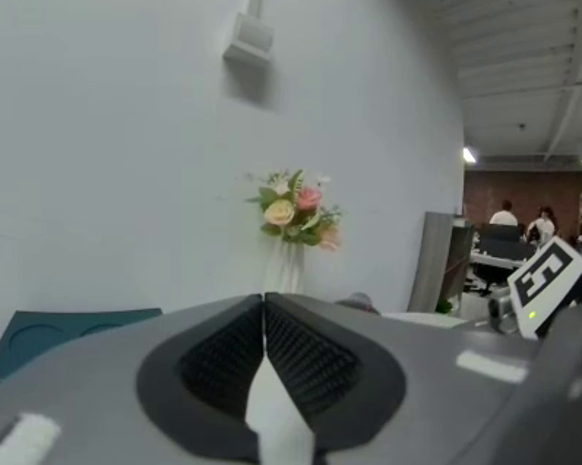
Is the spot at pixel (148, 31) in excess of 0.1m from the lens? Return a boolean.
True
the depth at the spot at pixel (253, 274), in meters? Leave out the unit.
0.440
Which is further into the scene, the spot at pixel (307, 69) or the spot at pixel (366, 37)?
spot at pixel (366, 37)
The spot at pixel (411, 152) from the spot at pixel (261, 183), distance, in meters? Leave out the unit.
0.698
